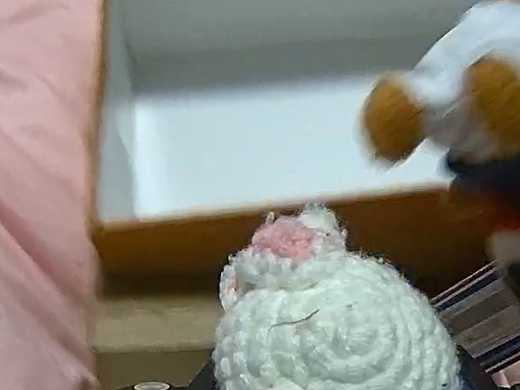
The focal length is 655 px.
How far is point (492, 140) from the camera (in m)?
0.151
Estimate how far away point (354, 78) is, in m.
0.461
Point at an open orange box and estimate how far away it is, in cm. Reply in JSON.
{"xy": [134, 226], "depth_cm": 25.4}
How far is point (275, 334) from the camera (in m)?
0.115
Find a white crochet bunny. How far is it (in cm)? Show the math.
Location: (335, 383)
Endpoints: (214, 373), (460, 373)
Apparent size = 460 - 214 = 246 px
Actual size ≈ 4.5 cm
Distance from the camera = focal length · actual size / apparent size = 655 · 4.5 / 246 = 12.0 cm
